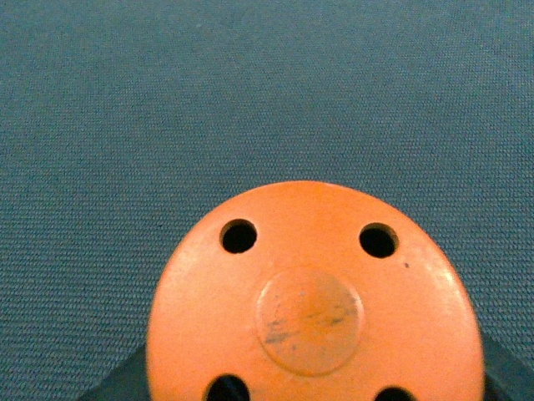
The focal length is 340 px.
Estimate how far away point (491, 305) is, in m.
0.125
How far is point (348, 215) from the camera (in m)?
0.072
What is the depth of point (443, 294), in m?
0.066
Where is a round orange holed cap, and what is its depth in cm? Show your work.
Pixel: (306, 292)
Edges: (156, 291), (465, 291)
Apparent size = 465 - 156 = 309 px
Actual size ≈ 6.3 cm
Depth = focal length × actual size / apparent size = 340 × 6.3 / 309 = 6.9 cm
